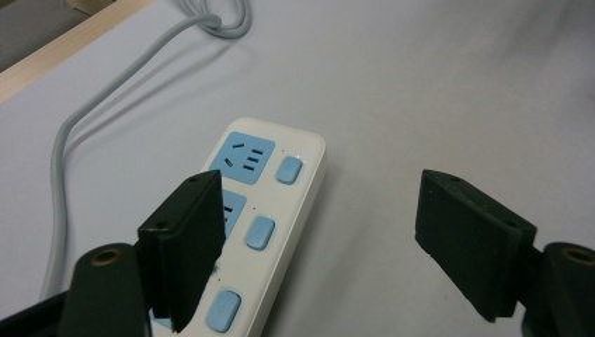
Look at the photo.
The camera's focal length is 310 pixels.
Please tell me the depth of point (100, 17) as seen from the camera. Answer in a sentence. Seen from the camera, point (100, 17) lies at a depth of 0.390 m.
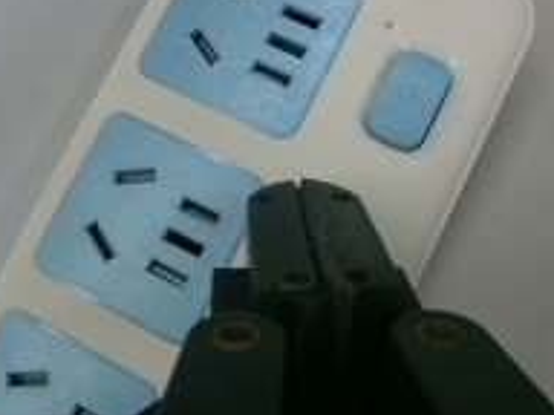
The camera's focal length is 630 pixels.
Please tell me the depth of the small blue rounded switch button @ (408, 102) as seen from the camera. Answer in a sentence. Seen from the camera, the small blue rounded switch button @ (408, 102) lies at a depth of 0.117 m.
